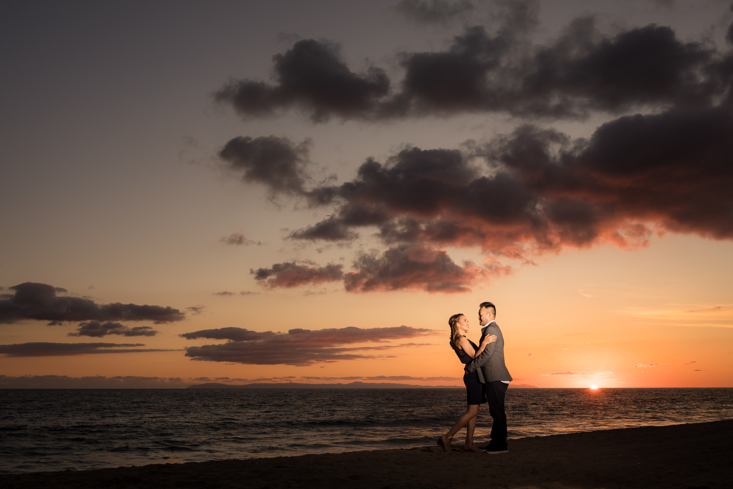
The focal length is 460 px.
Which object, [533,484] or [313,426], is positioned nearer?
[533,484]

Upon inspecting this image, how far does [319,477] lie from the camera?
20.8 feet

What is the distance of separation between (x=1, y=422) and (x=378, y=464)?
136 ft

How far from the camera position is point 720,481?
5.73 meters

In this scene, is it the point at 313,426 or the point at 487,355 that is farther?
the point at 313,426

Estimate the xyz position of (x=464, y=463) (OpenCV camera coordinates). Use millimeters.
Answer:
(1449, 3242, 6863)

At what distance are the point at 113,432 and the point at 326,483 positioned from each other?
26.2m

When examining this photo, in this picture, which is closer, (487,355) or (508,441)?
(487,355)

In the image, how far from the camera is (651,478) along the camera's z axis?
6.25 meters

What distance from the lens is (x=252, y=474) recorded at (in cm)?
673

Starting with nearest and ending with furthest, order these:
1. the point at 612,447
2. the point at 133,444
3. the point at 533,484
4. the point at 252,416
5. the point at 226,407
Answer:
1. the point at 533,484
2. the point at 612,447
3. the point at 133,444
4. the point at 252,416
5. the point at 226,407

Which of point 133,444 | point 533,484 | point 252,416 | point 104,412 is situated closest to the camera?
point 533,484

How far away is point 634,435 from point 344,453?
21.9 ft

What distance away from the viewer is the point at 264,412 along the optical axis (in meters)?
43.8

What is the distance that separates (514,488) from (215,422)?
30.8 m

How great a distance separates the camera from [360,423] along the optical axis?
29.5 meters

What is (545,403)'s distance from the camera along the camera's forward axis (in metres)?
56.5

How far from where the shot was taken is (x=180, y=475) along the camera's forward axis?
6719mm

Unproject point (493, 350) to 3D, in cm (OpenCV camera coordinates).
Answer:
(199, 166, 726)

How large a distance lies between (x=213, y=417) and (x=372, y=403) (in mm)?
30522

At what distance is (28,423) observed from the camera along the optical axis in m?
35.1

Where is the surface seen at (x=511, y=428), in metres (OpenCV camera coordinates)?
(6.87, 8.73, 22.02)

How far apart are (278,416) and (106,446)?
19.2m
